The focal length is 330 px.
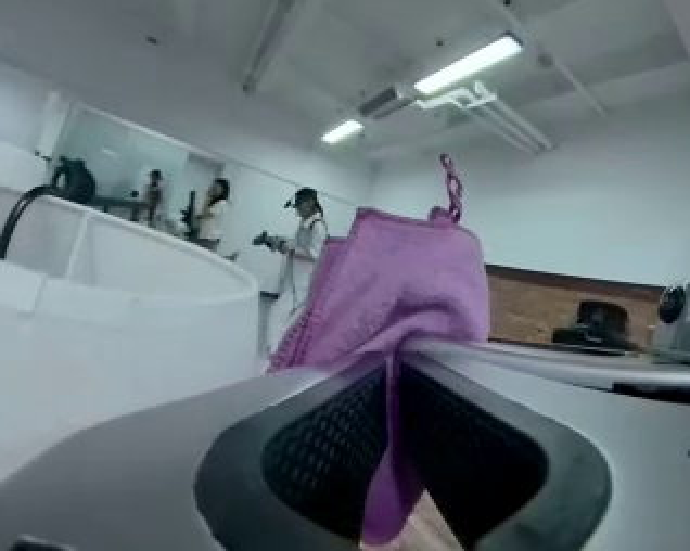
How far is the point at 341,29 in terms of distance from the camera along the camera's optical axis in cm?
301.0

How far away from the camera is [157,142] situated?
5.398 m

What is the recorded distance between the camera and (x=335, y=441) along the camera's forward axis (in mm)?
102

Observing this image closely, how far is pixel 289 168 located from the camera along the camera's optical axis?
5.644 m

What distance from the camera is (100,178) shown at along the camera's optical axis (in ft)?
17.412

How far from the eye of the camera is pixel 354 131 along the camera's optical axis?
443.8 centimetres

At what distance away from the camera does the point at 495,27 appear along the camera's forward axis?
2.174 m

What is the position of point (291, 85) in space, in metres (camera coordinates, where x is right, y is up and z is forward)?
(-0.947, 2.994, 4.698)

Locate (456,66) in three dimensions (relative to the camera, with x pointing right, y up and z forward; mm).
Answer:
(914, 1731, 2248)

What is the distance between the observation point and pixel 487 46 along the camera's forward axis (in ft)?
6.205

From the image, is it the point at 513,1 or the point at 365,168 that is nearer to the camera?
the point at 513,1

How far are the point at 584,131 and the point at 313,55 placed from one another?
350.7 centimetres

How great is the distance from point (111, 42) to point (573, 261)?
7.370 meters

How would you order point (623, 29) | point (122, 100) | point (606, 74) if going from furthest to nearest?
point (122, 100) → point (606, 74) → point (623, 29)

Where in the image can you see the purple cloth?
[389, 280]

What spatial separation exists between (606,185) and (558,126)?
94.7 cm

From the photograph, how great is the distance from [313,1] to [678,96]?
3665 millimetres

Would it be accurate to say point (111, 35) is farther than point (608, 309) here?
Yes
